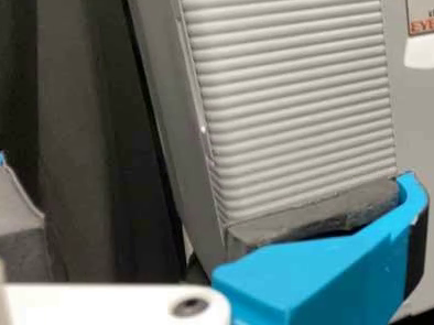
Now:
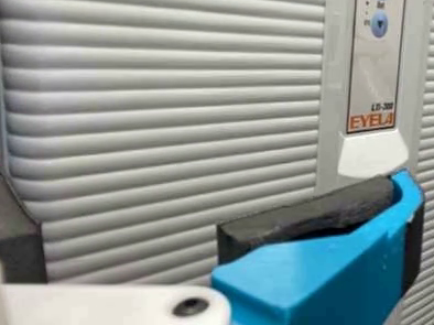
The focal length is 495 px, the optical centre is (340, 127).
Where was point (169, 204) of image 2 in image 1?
[283, 90]
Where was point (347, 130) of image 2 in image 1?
[409, 33]
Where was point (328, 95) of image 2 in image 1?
[388, 8]
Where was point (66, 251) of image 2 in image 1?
[228, 119]
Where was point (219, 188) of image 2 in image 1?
[315, 80]
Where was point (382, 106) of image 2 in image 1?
out of view
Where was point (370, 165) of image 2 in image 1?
out of view
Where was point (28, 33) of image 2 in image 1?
out of view
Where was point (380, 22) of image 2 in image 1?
out of view
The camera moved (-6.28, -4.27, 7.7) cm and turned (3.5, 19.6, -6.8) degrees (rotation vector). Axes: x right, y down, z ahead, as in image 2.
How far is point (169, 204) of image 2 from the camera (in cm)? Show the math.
Match in image 1: (283, 90)
Lens distortion: small
Without the rotation = (283, 90) rotated by (-3.5, -19.6, 6.8) degrees = (101, 100)
Disparity in y = 100 - 204 = -104 px
Pixels from centre = 100 - 127 = -27 px
Depth = (focal length · move down - pixels from centre · move ahead) / disparity = (495 · (-4.27) - (-27) · 7.7) / (-104) = (-2113.65 - (-207.9)) / (-104) = -1905.75 / (-104) = 18.3 cm
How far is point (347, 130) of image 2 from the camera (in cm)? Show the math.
Match in image 1: (409, 33)
Lens distortion: small
Without the rotation = (409, 33) rotated by (-3.5, -19.6, 6.8) degrees = (247, 62)
Disparity in x = 247 - 347 = -100 px
Pixels from centre = 247 - 340 = -93 px
Depth = (focal length · move right - pixels from centre · move ahead) / disparity = (495 · (-6.28) - (-93) · 7.7) / (-100) = (-3108.6 - (-716.1)) / (-100) = -2392.5 / (-100) = 23.9 cm
